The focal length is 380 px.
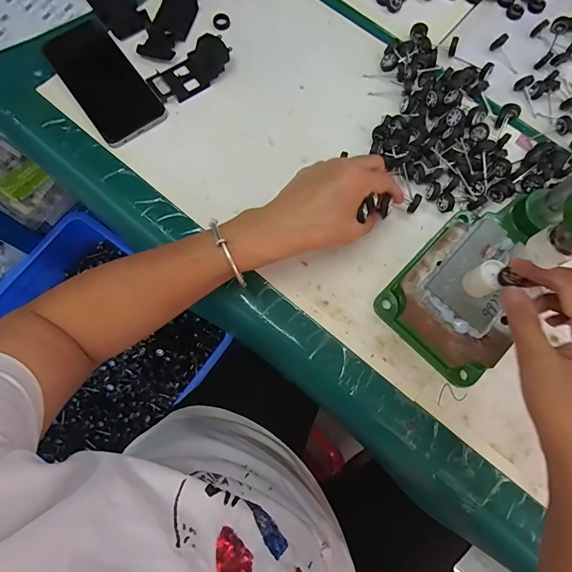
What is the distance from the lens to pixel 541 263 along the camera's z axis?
24.8 centimetres

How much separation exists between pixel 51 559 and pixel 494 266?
340 mm

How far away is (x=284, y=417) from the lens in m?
0.582

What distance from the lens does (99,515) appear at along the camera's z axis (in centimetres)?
19.9

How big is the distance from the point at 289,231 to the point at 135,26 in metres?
0.352

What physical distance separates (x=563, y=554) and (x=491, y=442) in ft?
0.355

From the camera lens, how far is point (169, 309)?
33.4 centimetres

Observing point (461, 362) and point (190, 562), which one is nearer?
point (190, 562)

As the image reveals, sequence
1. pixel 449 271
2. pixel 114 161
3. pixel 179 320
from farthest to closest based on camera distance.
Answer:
pixel 179 320, pixel 114 161, pixel 449 271

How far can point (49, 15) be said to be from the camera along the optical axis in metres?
0.457

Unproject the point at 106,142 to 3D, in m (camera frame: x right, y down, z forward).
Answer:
(-0.194, -0.155, 0.413)

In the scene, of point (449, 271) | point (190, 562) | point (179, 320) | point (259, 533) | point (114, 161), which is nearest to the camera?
point (190, 562)

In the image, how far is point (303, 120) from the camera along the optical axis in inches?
17.01

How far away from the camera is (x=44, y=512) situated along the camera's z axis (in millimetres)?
183

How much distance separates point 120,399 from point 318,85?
879 mm

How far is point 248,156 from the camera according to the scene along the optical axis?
0.418 meters

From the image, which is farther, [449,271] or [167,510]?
[449,271]

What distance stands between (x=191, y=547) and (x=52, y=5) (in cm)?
58.8

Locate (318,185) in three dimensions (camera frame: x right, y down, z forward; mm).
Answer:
(27, -83, 317)

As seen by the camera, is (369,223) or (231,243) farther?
(369,223)

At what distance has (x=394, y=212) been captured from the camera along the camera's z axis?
1.312ft

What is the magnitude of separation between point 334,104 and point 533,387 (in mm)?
348

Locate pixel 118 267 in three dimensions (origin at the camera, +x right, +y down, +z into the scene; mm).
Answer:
(-141, -16, 322)
